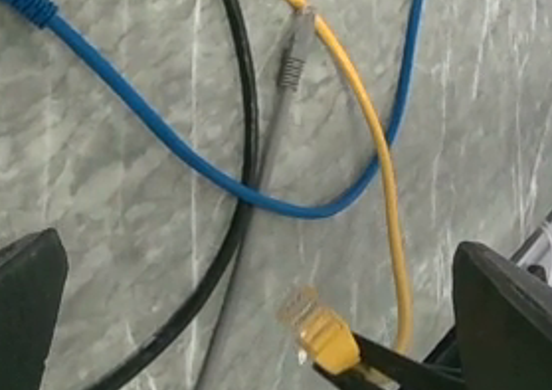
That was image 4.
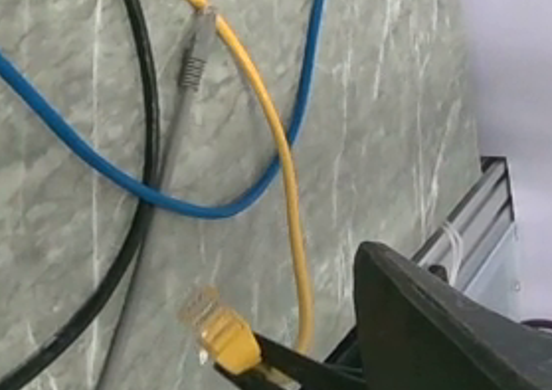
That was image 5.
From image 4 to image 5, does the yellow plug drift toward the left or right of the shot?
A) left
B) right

A) left

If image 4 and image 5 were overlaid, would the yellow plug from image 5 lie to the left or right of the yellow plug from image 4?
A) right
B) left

B) left

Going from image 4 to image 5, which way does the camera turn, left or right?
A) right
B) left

A) right

